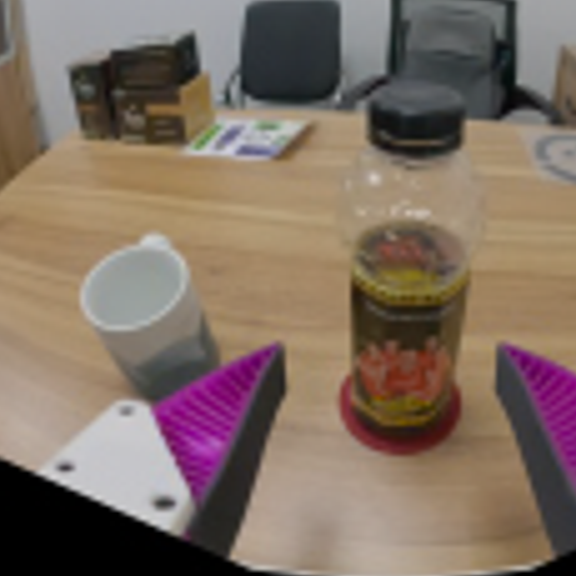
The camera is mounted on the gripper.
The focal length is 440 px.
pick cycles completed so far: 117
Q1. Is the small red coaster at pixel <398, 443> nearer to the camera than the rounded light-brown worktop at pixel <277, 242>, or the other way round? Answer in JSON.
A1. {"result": "small red coaster"}

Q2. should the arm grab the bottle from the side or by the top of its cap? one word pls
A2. Side

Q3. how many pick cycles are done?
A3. 117 pick cycles

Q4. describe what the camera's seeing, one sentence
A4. A gripper with magenta ribbed fingers reaches over a wooden table holding a white mug, a black-capped bottle on a red coaster, and some boxes and a leaflet, with office chairs behind.

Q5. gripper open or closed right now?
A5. Open, jaws apart

